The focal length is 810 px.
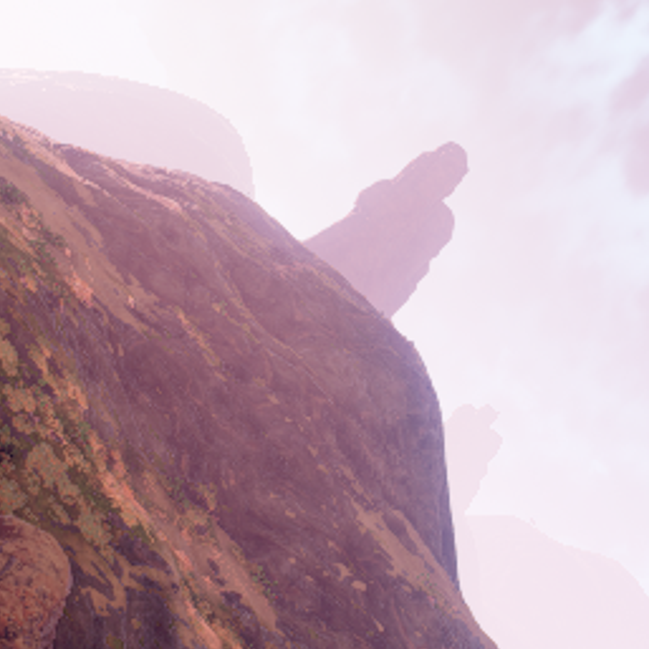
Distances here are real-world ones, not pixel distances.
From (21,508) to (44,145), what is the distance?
3077 centimetres

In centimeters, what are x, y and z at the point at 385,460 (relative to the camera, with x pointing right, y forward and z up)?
(376, 4756, -785)

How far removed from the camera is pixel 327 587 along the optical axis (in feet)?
109

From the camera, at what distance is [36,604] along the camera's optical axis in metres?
15.9

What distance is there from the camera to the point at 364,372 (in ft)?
169

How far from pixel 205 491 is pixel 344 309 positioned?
28.0 meters

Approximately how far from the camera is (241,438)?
3653 centimetres

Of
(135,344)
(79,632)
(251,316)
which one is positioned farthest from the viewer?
(251,316)

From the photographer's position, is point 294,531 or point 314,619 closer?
point 314,619

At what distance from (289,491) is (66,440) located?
14.7 meters

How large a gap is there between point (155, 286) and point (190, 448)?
33.0 feet

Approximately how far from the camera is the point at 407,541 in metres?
43.9

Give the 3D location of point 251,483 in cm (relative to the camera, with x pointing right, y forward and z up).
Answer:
(-285, 3530, -662)

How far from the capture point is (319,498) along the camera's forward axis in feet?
125

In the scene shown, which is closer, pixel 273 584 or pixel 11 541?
pixel 11 541

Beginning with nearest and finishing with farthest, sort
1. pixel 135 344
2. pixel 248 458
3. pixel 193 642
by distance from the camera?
pixel 193 642 < pixel 135 344 < pixel 248 458

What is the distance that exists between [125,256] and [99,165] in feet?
33.7

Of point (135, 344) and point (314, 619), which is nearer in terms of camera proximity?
point (314, 619)

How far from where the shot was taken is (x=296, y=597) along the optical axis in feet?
104

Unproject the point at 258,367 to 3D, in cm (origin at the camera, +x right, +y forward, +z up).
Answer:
(-308, 4200, -209)

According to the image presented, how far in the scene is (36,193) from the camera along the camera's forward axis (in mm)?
35892

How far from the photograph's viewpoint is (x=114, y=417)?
29.7m

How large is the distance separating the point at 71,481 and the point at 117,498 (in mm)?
1627
